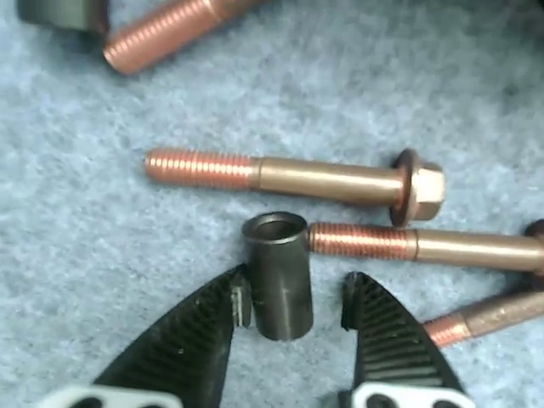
### How long is the black sleeve @ (x=279, y=285), in mm?
36 mm

### How wide does the black sleeve @ (x=279, y=285) measure, in mm?
17 mm

### What is the distance between the camera and the black sleeve @ (x=279, y=285), in mm?
99 mm

